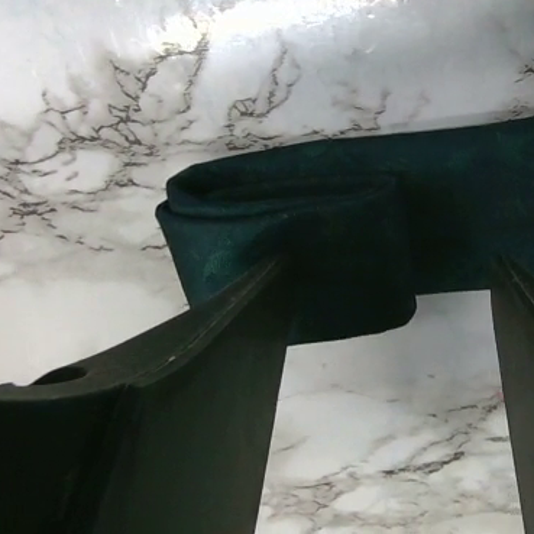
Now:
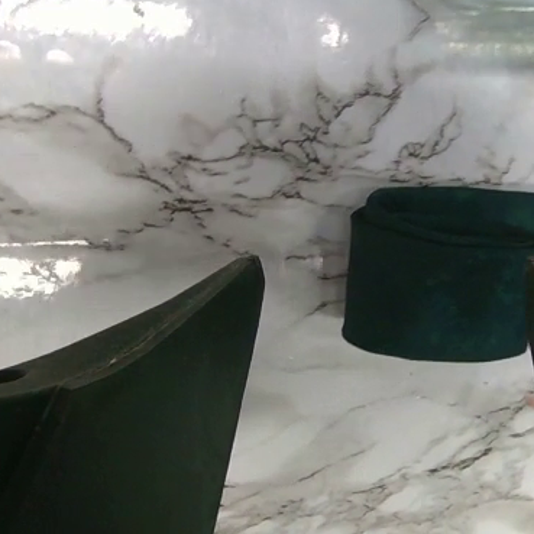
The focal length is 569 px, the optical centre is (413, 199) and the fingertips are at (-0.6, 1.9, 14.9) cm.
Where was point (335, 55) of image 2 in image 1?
[118, 19]
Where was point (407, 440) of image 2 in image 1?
[344, 437]
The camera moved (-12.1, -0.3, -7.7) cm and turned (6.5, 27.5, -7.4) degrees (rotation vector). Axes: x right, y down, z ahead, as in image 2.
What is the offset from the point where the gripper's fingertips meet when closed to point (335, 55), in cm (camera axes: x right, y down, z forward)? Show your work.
In image 1: (118, 19)
Lens distortion: small
With the camera's turn undone = (118, 19) rotated by (-6.5, -27.5, 7.4) degrees = (-322, -58)
Disparity in x = -322 - 335 = -657 px
Pixels from centre = -322 - 413 = -735 px
Depth = (focal length * move right - pixels from centre * move ahead) / disparity = (569 * (-12.1) - (-735) * (-7.7)) / (-657) = (-6884.9 - 5659.5) / (-657) = -12544.4 / (-657) = 19.1 cm
Right of the camera = (x - centre x) * depth / focal length = (335 - 413) * 19.1 / 569 = -2.6 cm
Down from the camera = (y - centre y) * depth / focal length = (55 - 199) * 19.1 / 569 = -4.8 cm
From the fingertips = (right, down, depth) - fingertips = (-2.6, -4.8, 19.1) - (-0.6, 1.9, 14.9) = (-2.0, -6.7, 4.2) cm
Between the fingers? no
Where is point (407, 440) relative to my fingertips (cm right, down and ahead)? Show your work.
In image 1: (344, 437)
Lens distortion: small
With the camera's turn undone = (344, 437) rotated by (-6.5, -27.5, 7.4) degrees = (-42, 549)
Disparity in x = -42 - 407 = -449 px
Pixels from centre = -42 - 413 = -455 px
Depth = (focal length * move right - pixels from centre * move ahead) / disparity = (569 * (-12.1) - (-455) * (-7.7)) / (-449) = (-6884.9 - 3503.5) / (-449) = -10388.4 / (-449) = 23.1 cm
Right of the camera = (x - centre x) * depth / focal length = (407 - 413) * 23.1 / 569 = -0.2 cm
Down from the camera = (y - centre y) * depth / focal length = (440 - 199) * 23.1 / 569 = 9.8 cm
From the fingertips = (right, down, depth) - fingertips = (-0.2, 9.8, 23.1) - (-0.6, 1.9, 14.9) = (0.4, 7.9, 8.2) cm
Between the fingers? no
